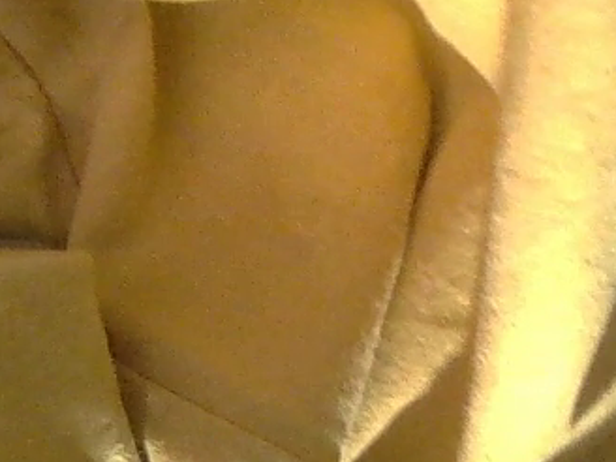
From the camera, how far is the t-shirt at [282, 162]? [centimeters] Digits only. 10.8
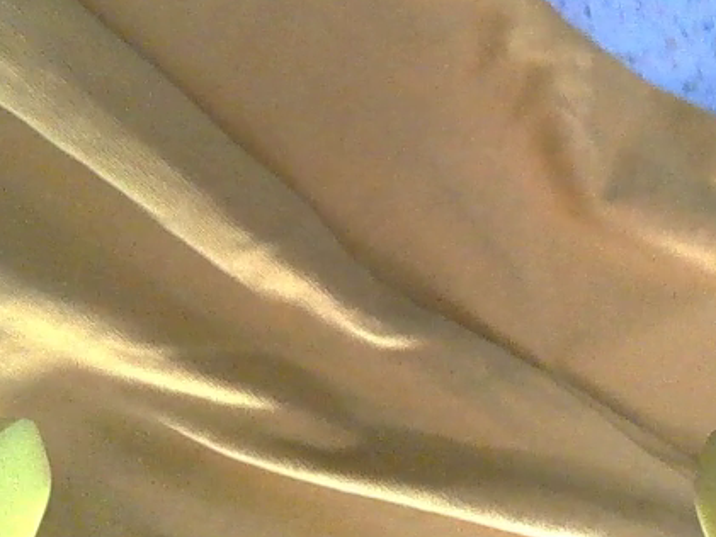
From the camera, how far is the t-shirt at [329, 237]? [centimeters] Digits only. 15.0
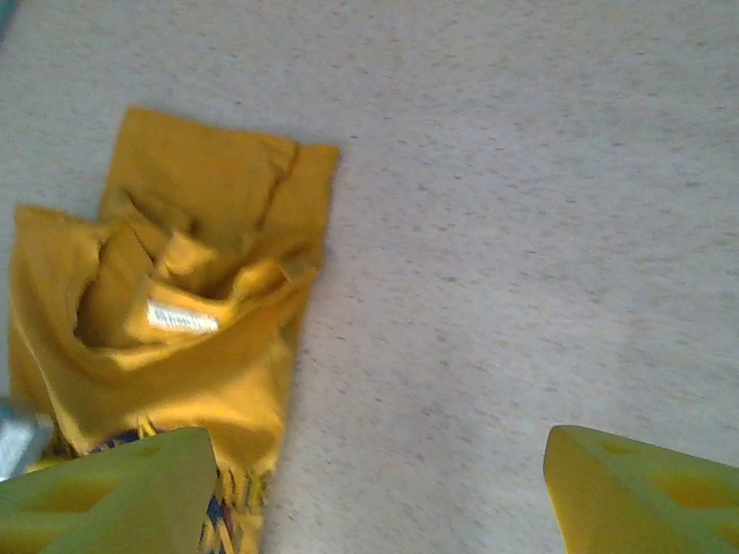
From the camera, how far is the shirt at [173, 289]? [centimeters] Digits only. 32.2
